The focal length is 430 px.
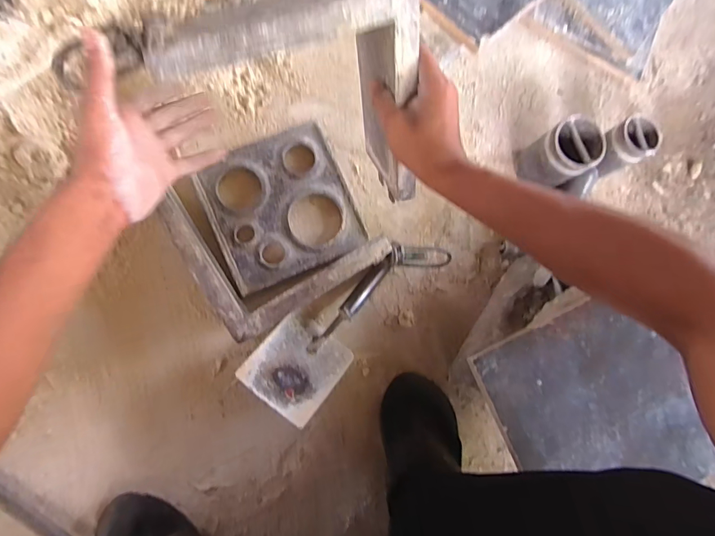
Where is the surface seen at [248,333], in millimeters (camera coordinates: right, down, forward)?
(-126, 75, 495)

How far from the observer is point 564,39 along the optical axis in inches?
28.17

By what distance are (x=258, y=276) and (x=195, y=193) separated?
0.466 feet

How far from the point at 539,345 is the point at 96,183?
45.6 cm

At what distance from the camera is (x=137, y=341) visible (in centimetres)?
57.5

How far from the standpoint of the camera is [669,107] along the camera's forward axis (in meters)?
0.75

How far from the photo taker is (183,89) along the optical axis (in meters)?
0.58

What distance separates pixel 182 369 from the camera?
0.58m

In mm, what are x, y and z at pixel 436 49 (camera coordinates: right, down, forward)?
(118, -324, 645)

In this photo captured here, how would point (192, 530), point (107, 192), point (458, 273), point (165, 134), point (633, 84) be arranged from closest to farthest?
point (107, 192), point (165, 134), point (192, 530), point (458, 273), point (633, 84)

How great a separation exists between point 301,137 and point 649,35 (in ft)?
2.02

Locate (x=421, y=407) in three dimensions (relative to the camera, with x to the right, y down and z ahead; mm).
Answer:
(88, 192, 595)

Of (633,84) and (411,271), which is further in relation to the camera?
(633,84)

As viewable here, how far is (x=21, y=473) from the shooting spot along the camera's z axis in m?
0.53

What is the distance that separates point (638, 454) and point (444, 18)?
0.62m

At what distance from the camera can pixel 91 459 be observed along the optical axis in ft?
1.80

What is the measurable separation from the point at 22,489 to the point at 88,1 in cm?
63.1

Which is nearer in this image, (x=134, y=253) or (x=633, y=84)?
(x=134, y=253)

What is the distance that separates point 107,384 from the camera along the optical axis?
0.56m

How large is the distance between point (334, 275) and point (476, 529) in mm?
352

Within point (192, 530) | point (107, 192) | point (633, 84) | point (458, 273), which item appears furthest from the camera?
point (633, 84)

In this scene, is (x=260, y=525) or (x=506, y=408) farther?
(x=260, y=525)

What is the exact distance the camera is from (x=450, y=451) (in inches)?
23.12
